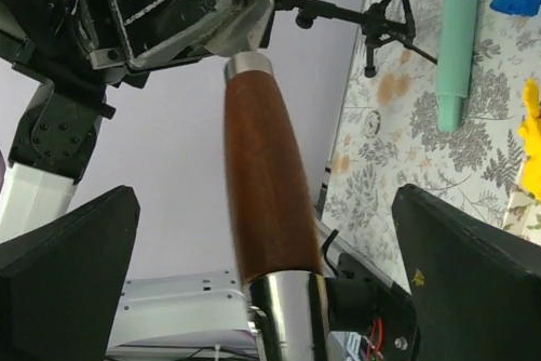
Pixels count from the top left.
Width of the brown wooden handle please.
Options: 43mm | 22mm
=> 22mm
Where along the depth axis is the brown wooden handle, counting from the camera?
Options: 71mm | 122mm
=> 122mm
